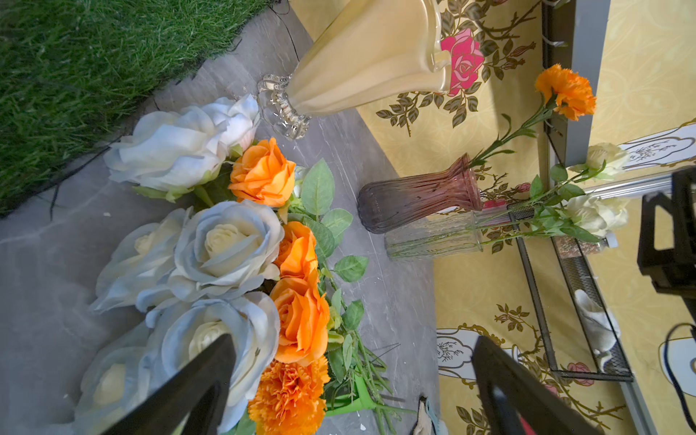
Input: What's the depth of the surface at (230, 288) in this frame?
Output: 6.7in
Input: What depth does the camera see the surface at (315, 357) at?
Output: 8.1in
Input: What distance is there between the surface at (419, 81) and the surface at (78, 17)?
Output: 11.1in
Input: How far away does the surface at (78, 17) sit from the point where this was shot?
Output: 7.0in
